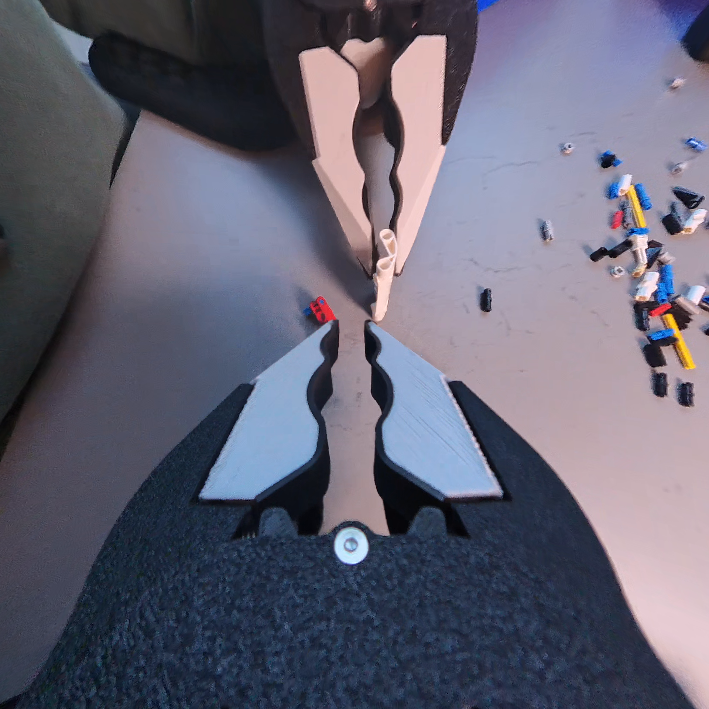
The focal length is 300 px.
> Where along the depth axis is pixel (705, 109), counting from the camera? Answer in a sentence.
From the viewpoint of this photo, pixel (705, 109) is 278 mm away.
> Who's farther from the camera here, pixel (305, 133) or pixel (488, 242)? Answer in a sentence.
Of pixel (305, 133) and pixel (488, 242), the more remote from the camera is pixel (488, 242).
> Camera-to-pixel (194, 390) range? Answer in a sentence.
The range from the camera to pixel (194, 390) is 177 mm.
> Distance of pixel (671, 285) from the lens? Answer in a sentence.
The range from the camera to pixel (671, 285) is 215 mm.
